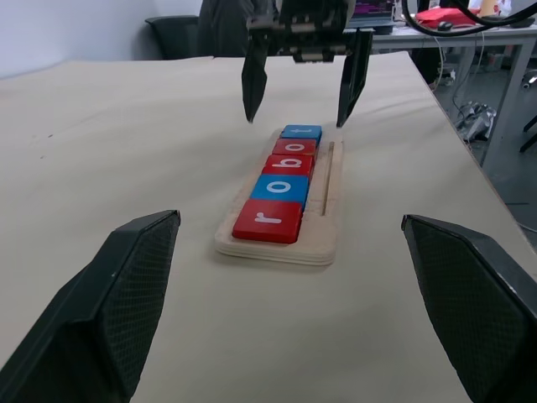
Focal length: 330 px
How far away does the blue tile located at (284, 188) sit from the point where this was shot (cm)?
About 18.6 cm from the camera.
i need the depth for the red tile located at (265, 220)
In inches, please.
Roughly 6.3 in.
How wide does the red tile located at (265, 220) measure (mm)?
Around 30 mm, I'd say.
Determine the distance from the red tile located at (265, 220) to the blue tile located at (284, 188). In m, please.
I get 0.032 m.
